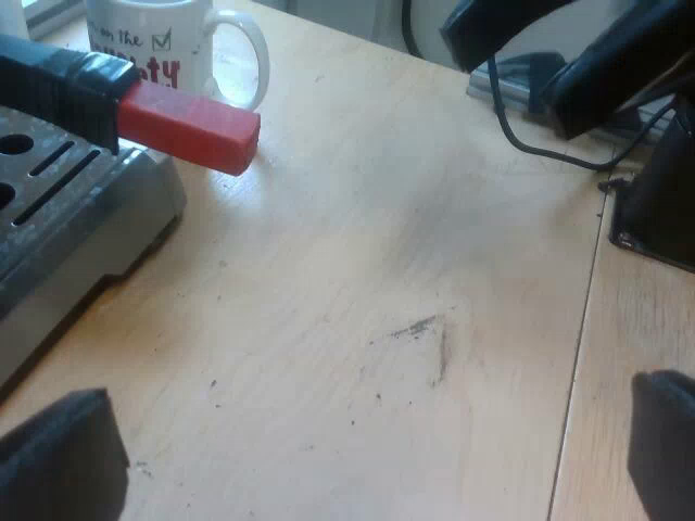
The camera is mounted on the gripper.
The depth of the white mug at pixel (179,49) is 17 in.
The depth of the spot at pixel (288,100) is 21 in.
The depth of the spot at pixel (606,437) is 14 in.
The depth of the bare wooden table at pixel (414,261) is 17 in.
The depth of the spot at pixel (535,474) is 13 in.
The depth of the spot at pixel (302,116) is 20 in.
